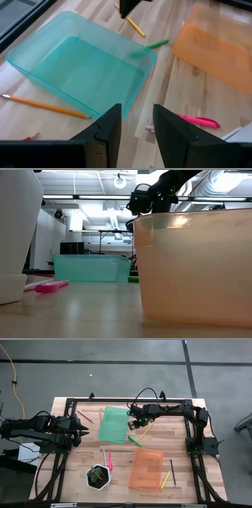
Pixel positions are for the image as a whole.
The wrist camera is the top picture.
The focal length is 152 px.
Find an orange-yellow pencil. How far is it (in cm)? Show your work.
Position in the image: (45, 107)
Opposite edges: (0, 95), (89, 117)
Size in pixels = sqrt((89 - 0)^2 + (117 - 95)^2) = 92 px
Physical size: about 19.0 cm
Distance from the camera = focal length * physical size / size in pixels = 152 * 19.0 / 92 = 31.4 cm
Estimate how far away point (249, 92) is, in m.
0.385
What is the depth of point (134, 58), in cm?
39.9
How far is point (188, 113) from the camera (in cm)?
34.5
